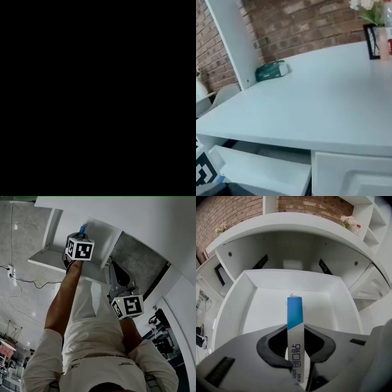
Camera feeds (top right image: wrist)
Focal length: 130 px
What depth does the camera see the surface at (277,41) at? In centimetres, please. 81.6 centimetres.
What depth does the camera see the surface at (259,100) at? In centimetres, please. 41.1 centimetres.
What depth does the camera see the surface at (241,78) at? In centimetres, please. 62.9 centimetres.
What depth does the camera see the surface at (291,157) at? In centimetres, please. 42.7 centimetres.
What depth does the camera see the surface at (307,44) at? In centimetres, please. 78.6 centimetres.
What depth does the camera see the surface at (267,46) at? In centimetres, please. 84.2 centimetres.
